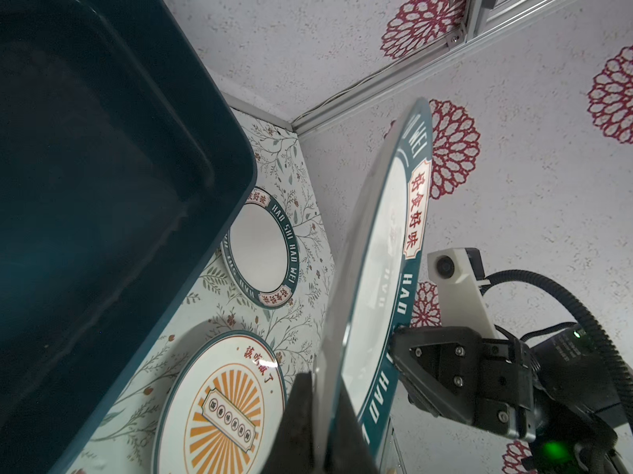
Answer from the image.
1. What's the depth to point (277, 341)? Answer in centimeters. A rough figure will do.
I'd estimate 40 centimeters.
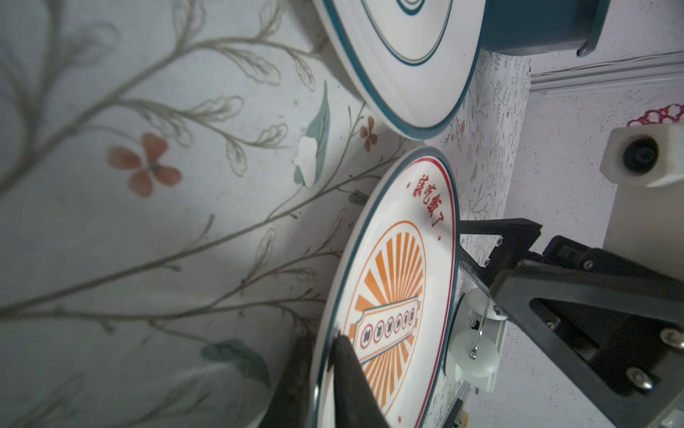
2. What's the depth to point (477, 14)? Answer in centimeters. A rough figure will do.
I'd estimate 14 centimeters.
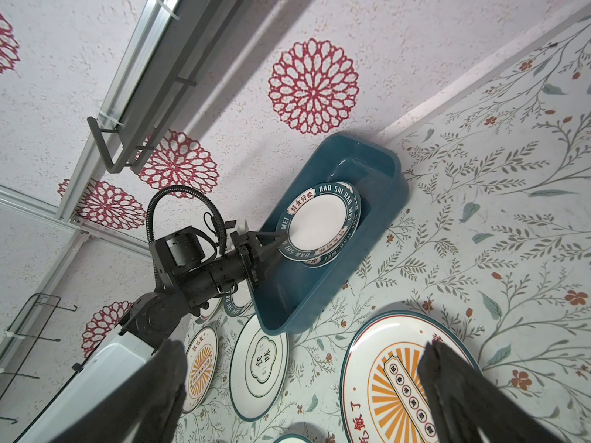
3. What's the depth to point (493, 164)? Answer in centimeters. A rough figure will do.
I'd estimate 33 centimeters.
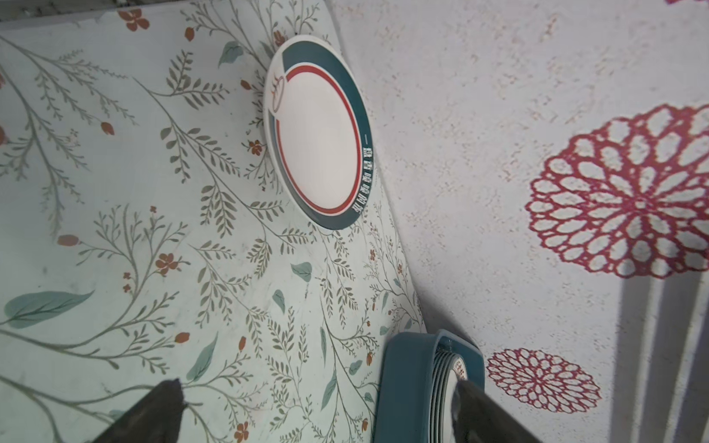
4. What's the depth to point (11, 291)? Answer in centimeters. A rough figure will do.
I'd estimate 11 centimeters.
